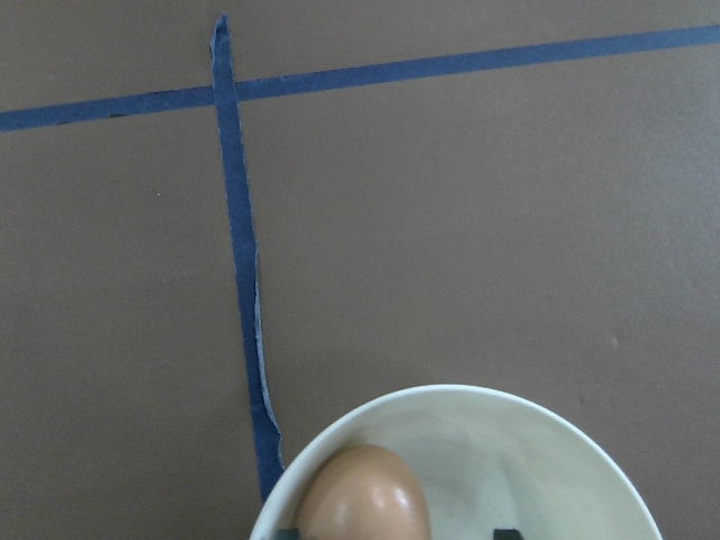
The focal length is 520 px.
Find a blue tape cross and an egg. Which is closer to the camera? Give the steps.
Blue tape cross: pixel (268, 438), depth ≈ 19.6 cm
Egg: pixel (363, 495), depth ≈ 16.0 cm
Compare the depths: 16.0 < 19.6
Closer: egg
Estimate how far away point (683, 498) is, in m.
0.196
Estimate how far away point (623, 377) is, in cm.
20.8
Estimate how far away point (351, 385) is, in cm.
20.2
